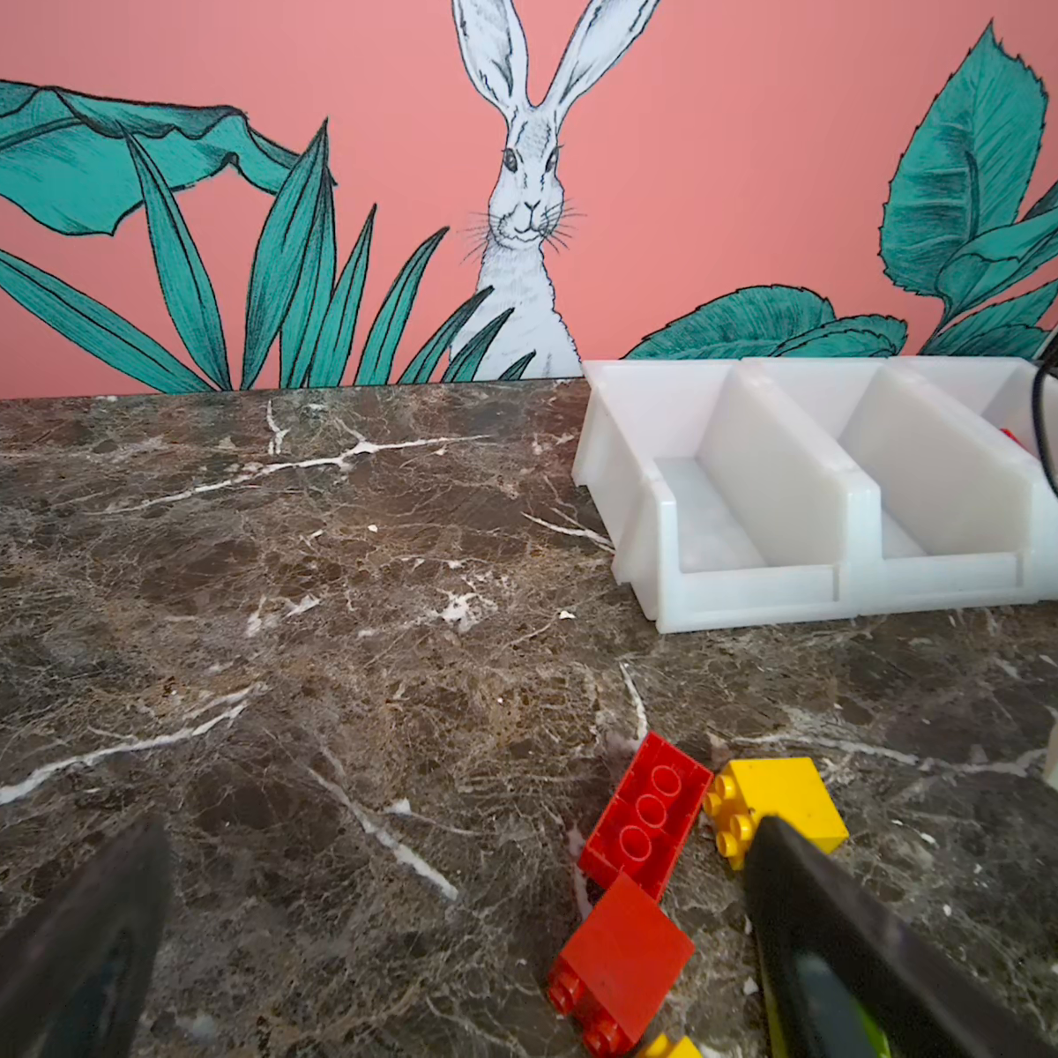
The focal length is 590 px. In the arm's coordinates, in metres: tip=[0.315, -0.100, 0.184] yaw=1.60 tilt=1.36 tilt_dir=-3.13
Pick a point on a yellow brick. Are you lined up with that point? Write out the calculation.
Yellow brick: pixel (759, 787)
Where the gripper would land, going straight down: below the picture
Error right in the picture ≈ 0.142 m
Error up in the picture ≈ 0.085 m
Picture right, in the arm's axes = (cos(yaw), sin(yaw)) = (cos(1.60), sin(1.60)) = (-0.029, 1.000)
Picture up, in the arm's axes = (-sin(yaw), cos(yaw)) = (-1.000, -0.029)
Move = error right × picture right + error up × picture up = 0.142 × (-0.029, 1.000) + 0.085 × (-1.000, -0.029) = (-0.089, 0.140) m
Target = tip + move = (0.315, -0.100) + (-0.089, 0.140) = (0.226, 0.040) m
Distance to move = √((-0.089)² + 0.140²) = 0.166 m
Lined up (within 0.02 m)? 0.166 ≥ 0.02, so no
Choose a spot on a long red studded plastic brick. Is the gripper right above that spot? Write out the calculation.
Long red studded plastic brick: pixel (641, 828)
Where the gripper would land, going straight down: below the picture
Error right in the picture ≈ 0.087 m
Error up in the picture ≈ 0.069 m
Picture right, in the arm's axes = (cos(yaw), sin(yaw)) = (cos(1.60), sin(1.60)) = (-0.029, 1.000)
Picture up, in the arm's axes = (-sin(yaw), cos(yaw)) = (-1.000, -0.029)
Move = error right × picture right + error up × picture up = 0.087 × (-0.029, 1.000) + 0.069 × (-1.000, -0.029) = (-0.072, 0.085) m
Target = tip + move = (0.315, -0.100) + (-0.072, 0.085) = (0.243, -0.015) m
Distance to move = √((-0.072)² + 0.085²) = 0.111 m
Lined up (within 0.02 m)? 0.111 ≥ 0.02, so no
